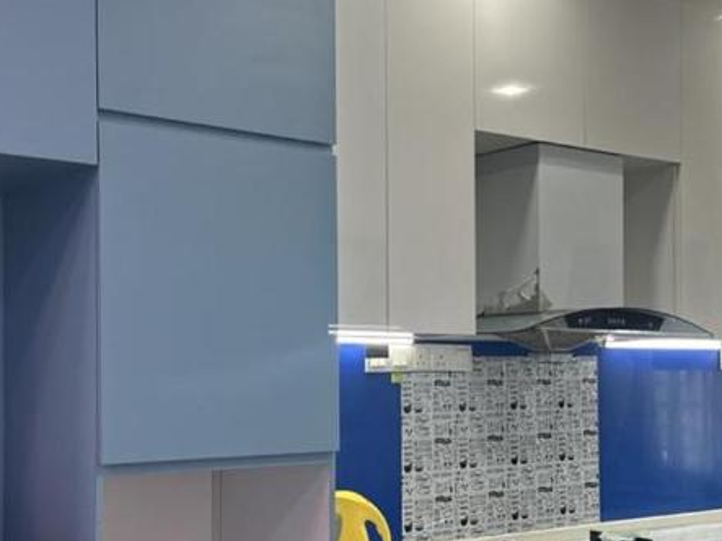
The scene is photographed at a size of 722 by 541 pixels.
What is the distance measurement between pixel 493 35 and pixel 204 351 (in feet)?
4.77

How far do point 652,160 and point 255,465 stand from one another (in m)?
1.93

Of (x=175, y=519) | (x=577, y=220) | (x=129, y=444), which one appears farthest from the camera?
(x=577, y=220)

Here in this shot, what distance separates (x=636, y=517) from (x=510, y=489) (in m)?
0.64

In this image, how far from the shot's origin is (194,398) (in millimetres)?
2534

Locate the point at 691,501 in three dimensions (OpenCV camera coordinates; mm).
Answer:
(1273, 886, 4362)

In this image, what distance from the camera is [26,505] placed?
8.84 feet

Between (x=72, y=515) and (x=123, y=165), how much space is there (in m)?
0.75

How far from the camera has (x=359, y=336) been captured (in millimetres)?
3361

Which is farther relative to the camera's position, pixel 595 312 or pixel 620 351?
pixel 620 351

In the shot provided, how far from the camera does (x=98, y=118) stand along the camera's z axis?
2.47m

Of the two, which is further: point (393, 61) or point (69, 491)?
point (393, 61)

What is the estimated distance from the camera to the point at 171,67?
2.57 m

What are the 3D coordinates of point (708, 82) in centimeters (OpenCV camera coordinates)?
(122, -66, 408)

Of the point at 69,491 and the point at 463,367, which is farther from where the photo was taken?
the point at 463,367

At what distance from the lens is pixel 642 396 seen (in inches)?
167

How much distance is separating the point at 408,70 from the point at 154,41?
3.02 feet

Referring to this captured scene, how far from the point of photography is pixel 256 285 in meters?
2.65

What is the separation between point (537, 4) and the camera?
11.8ft

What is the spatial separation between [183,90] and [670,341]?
236 centimetres

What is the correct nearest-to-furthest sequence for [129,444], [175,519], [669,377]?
[129,444] → [175,519] → [669,377]

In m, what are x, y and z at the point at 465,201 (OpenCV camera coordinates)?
(0.30, -0.20, 3.36)

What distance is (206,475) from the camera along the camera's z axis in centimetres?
310
